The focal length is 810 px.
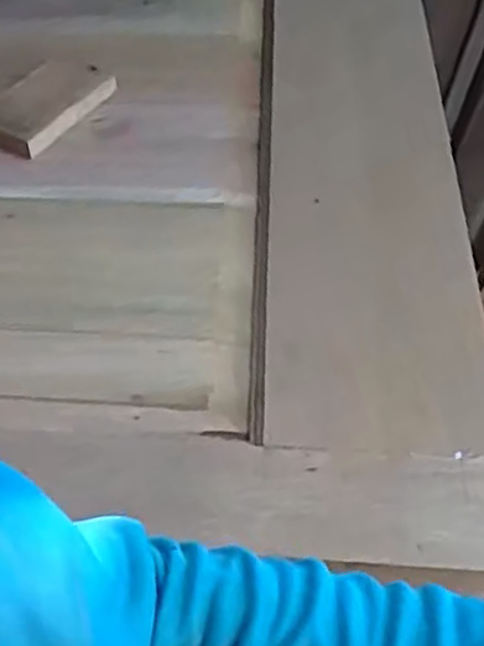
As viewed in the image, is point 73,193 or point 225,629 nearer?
point 225,629

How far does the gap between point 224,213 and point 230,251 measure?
56 mm

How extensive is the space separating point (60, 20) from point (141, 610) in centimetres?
97.3

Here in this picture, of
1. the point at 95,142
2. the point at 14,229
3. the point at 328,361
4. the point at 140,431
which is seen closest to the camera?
the point at 140,431

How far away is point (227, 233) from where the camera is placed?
832 mm

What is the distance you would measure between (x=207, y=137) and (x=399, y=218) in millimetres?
254

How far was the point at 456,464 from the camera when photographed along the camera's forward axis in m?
0.63

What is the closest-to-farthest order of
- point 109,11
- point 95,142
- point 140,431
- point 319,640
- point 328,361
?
point 319,640
point 140,431
point 328,361
point 95,142
point 109,11

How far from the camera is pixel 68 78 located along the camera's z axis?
95.0cm

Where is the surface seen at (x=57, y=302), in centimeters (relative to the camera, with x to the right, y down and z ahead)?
(-17.5, -2.0, 75.1)

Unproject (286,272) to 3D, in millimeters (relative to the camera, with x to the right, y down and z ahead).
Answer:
(42, -49, 810)

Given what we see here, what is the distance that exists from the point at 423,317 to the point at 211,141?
0.34m

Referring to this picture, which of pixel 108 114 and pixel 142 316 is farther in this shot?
pixel 108 114

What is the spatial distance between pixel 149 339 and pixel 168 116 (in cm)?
34.3

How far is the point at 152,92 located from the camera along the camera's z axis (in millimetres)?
978

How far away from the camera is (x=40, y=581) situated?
26.8cm

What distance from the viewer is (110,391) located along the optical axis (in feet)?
2.22

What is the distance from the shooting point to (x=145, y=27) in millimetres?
1068

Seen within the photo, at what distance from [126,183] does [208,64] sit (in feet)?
0.79

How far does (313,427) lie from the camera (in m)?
0.66

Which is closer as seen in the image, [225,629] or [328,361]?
[225,629]

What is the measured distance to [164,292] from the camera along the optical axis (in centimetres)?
75.9

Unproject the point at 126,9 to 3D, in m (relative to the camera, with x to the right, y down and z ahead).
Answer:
(-0.157, -0.421, 1.104)
